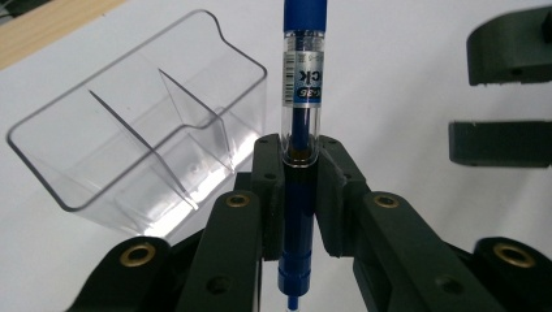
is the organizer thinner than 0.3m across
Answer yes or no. yes
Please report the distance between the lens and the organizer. 0.214m
